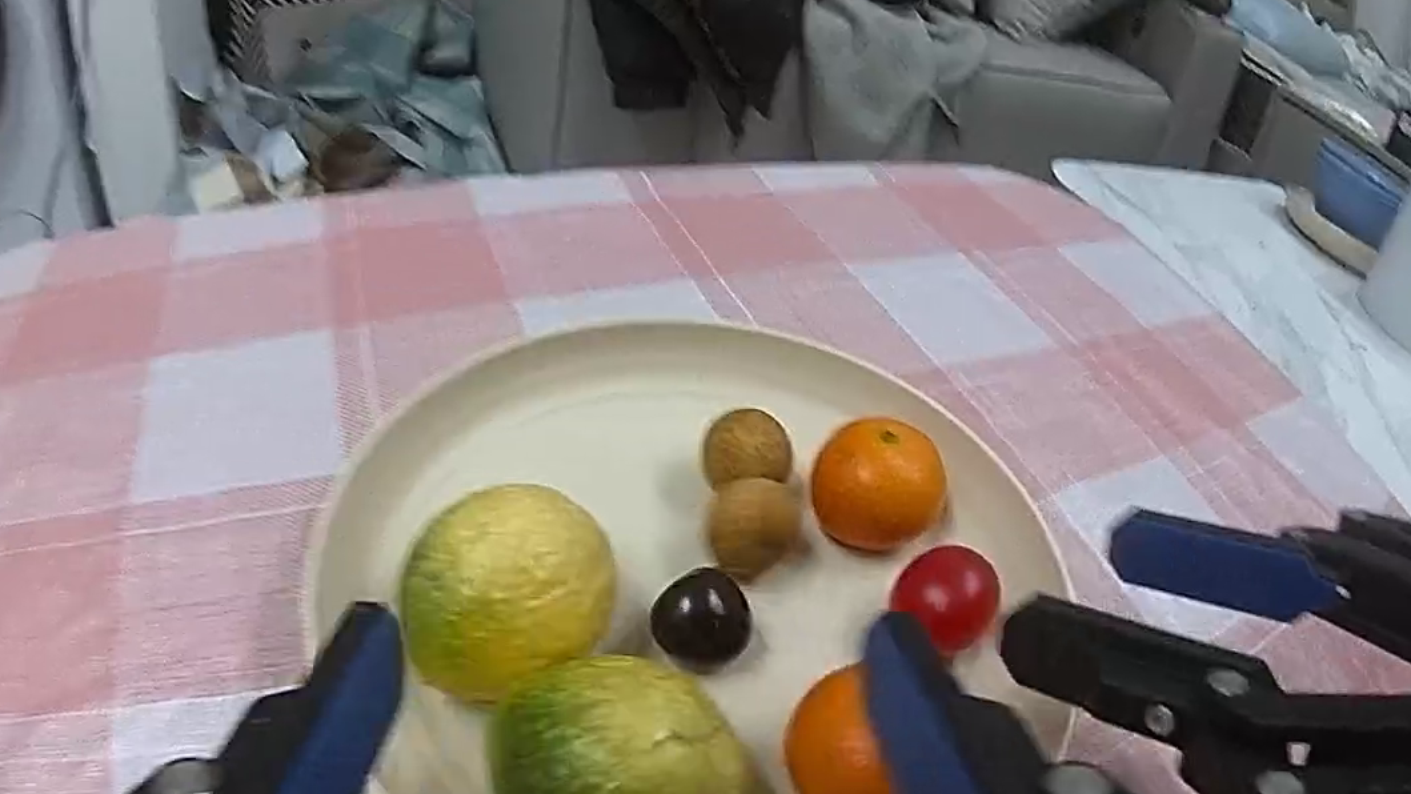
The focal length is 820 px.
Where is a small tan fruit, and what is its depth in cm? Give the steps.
Position in the image: (754, 520)
Edges: (754, 477), (754, 577)
Size in pixels = 577 - 477 = 100 px
Physical size ≈ 2.7 cm
Distance from the camera = focal length * physical size / size in pixels = 820 * 2.7 / 100 = 22.1 cm
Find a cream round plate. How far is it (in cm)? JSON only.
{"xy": [598, 412], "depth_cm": 25.7}
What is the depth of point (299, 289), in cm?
31.0
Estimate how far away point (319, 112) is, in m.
1.18
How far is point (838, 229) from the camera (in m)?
0.38
